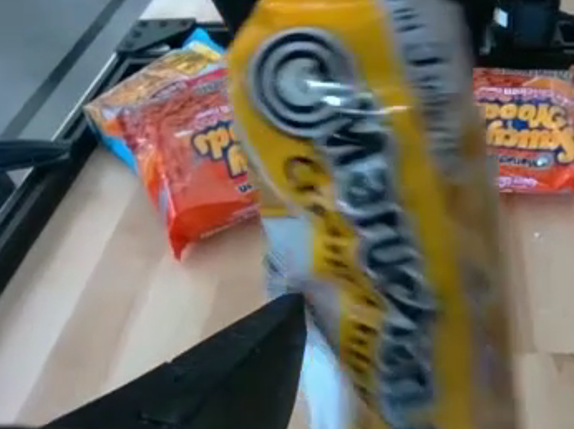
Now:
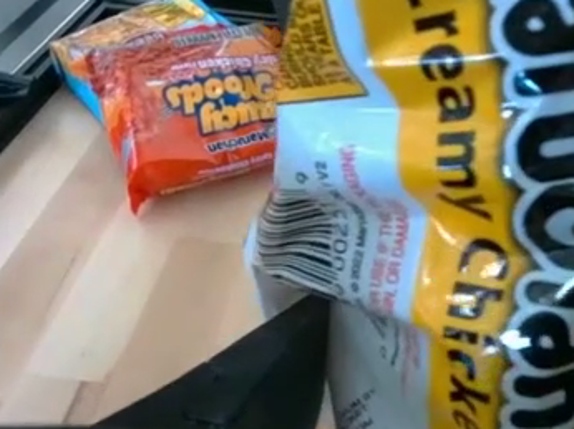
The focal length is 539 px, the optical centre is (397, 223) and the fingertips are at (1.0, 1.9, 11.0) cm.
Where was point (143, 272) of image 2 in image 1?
[192, 318]
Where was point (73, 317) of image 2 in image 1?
[134, 367]
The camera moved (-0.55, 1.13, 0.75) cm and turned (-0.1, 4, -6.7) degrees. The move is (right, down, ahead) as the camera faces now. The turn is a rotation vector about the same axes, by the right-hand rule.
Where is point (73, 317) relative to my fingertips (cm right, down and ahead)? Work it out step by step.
Match in image 1: (134, 367)
Lens distortion: small, but the shift is too small to rely on once the turn is undone
Depth ≈ 28.5 cm
Right of the camera ≈ -17.3 cm
Down from the camera ≈ 5.0 cm
From the fingertips = (right, down, depth) - fingertips = (-17.3, 5.0, 28.5) - (1.0, 1.9, 11.0) = (-18.3, 3.1, 17.5) cm
If I closed now, would that point be between the fingertips? no
